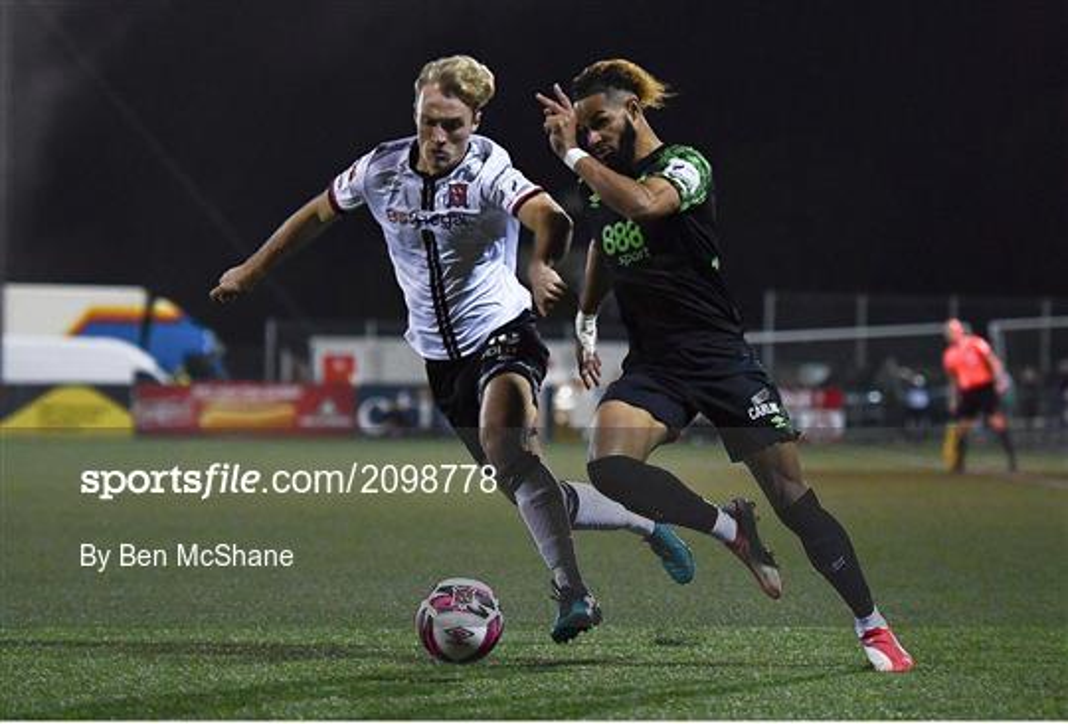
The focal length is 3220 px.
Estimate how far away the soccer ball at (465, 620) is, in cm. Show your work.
Endpoints: (415, 620), (504, 620)
Actual span ≈ 30.4 cm
Apparent span = 504 - 415 = 89 px
Depth = focal length * actual span / apparent span = 3220 * 30.4 / 89 = 1099.9 cm
